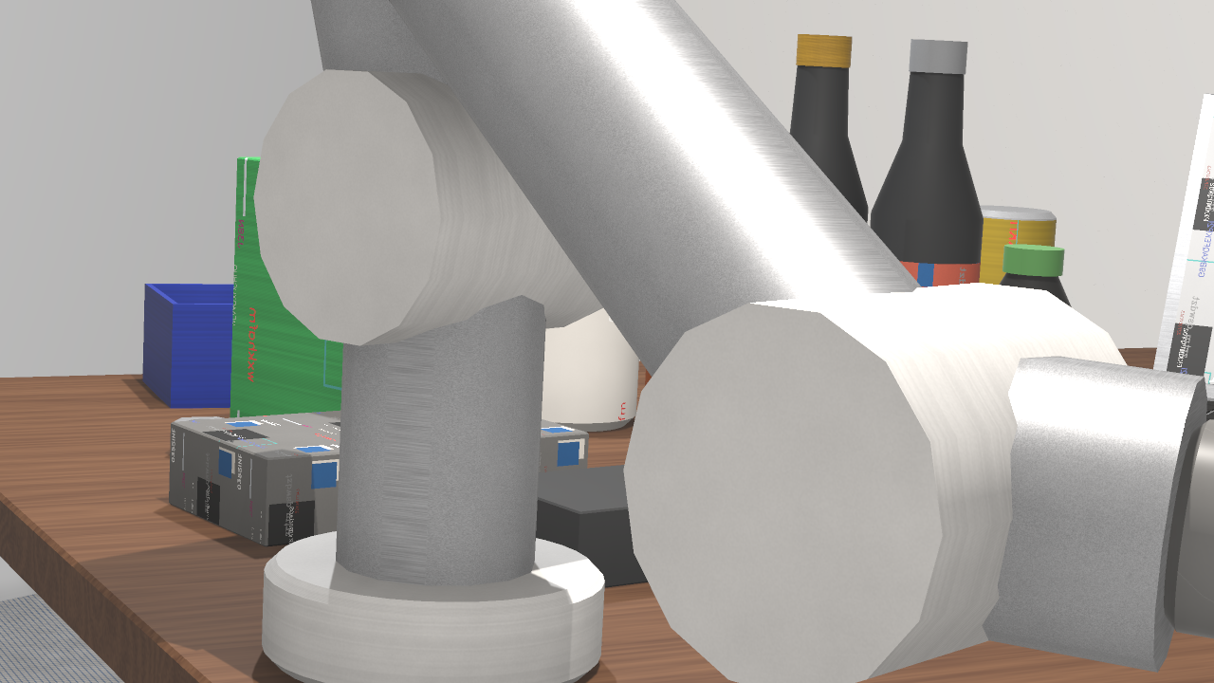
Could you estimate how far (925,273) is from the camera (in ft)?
3.768

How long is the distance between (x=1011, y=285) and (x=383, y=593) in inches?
18.50

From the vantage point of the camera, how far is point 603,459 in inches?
46.18

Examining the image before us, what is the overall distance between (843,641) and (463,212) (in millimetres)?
254

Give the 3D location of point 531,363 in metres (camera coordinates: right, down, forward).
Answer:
(-0.026, 0.008, 0.755)

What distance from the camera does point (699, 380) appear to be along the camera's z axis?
20.48 inches

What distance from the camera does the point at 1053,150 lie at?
3821 millimetres

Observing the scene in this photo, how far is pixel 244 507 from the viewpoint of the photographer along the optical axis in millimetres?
950

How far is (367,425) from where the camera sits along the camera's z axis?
74.8 cm

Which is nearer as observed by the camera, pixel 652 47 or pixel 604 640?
pixel 652 47

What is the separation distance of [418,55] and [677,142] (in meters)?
0.173

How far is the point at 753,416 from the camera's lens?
510 millimetres

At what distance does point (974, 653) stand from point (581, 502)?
0.573 ft

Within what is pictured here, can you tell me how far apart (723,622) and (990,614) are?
6.3 centimetres

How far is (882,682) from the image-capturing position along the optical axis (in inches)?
30.78

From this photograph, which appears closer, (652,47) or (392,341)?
(652,47)

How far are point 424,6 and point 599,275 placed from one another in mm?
128

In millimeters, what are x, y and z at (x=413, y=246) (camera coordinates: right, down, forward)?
(-62, -31, 705)

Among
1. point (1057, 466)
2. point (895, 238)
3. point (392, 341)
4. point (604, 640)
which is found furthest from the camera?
point (895, 238)

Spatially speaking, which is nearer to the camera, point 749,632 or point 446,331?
point 749,632

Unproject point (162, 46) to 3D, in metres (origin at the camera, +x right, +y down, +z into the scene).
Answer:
(-0.791, -0.524, 3.898)

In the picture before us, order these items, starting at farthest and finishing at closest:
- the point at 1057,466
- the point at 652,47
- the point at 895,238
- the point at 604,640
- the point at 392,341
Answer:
the point at 895,238
the point at 604,640
the point at 392,341
the point at 652,47
the point at 1057,466

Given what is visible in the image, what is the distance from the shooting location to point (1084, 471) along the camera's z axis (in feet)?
1.625
